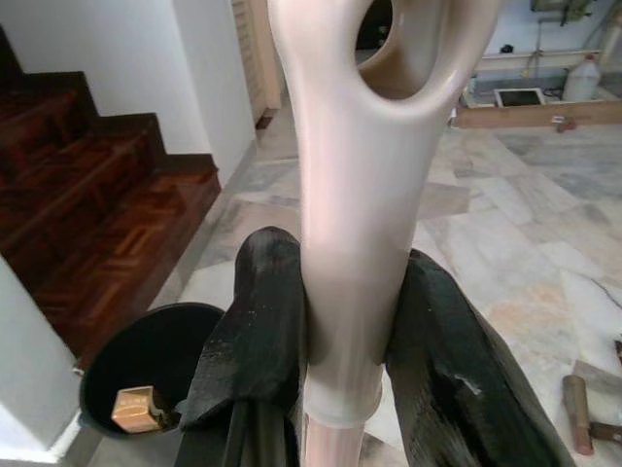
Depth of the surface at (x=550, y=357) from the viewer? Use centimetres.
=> 92.1 cm.
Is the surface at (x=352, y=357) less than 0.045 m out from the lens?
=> No.
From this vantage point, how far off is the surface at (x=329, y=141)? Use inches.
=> 2.4 in.
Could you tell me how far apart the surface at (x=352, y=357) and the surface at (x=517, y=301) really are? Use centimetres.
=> 113.7 cm.
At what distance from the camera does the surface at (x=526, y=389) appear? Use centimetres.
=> 6.4 cm.
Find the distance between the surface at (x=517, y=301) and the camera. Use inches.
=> 41.9 in.
